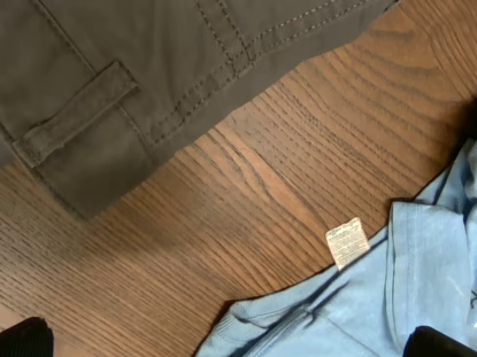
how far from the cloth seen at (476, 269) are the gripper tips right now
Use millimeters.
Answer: 268 mm
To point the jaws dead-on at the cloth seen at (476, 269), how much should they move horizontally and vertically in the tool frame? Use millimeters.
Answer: right by 189 mm; down by 96 mm
